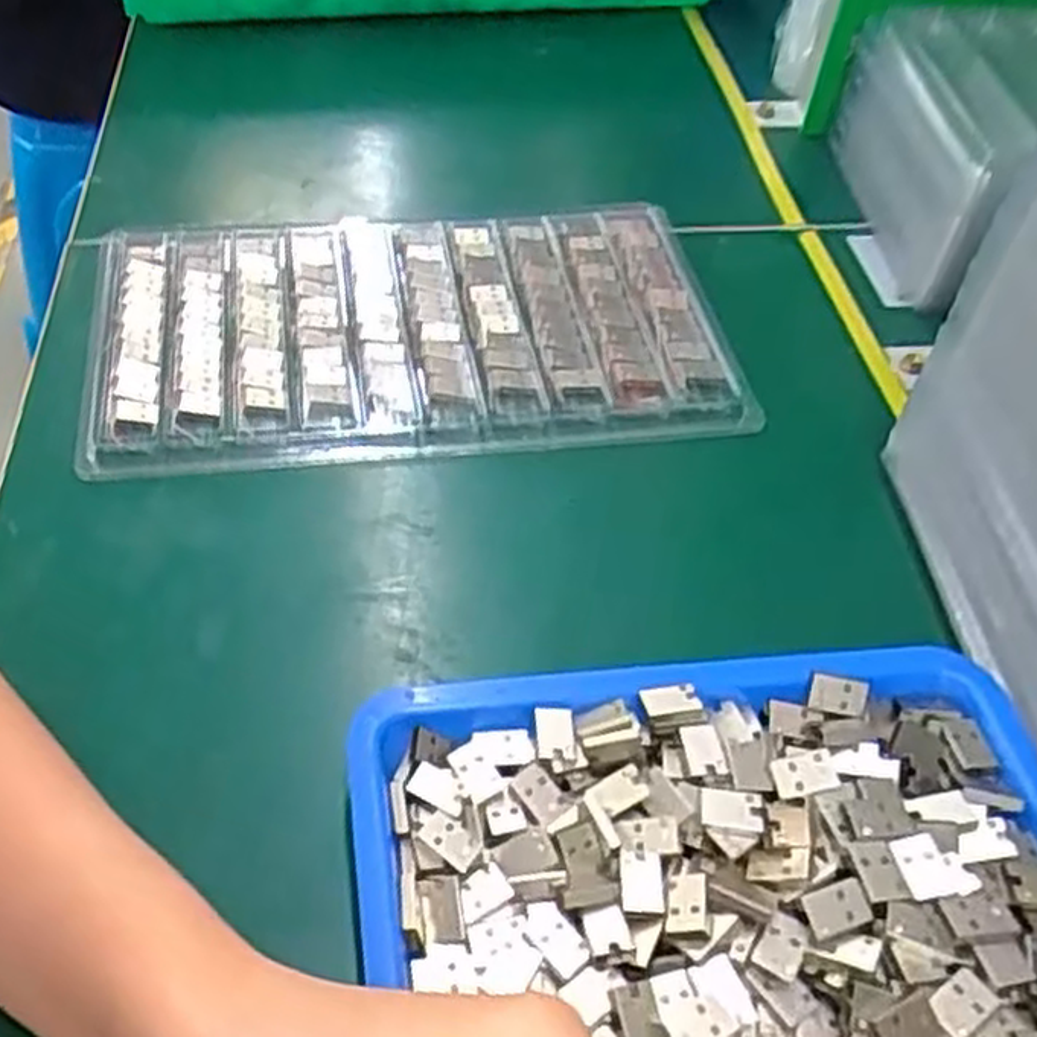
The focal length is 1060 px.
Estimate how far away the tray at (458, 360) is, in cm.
51.1
